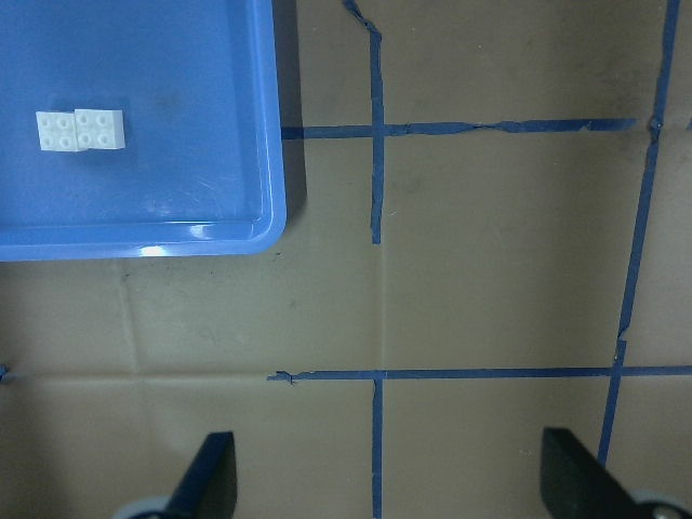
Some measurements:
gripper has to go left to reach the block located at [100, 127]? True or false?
true
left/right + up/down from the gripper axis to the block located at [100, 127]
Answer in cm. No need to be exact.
left by 22 centimetres and up by 14 centimetres
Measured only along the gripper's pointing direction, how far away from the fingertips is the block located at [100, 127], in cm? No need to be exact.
around 27 centimetres
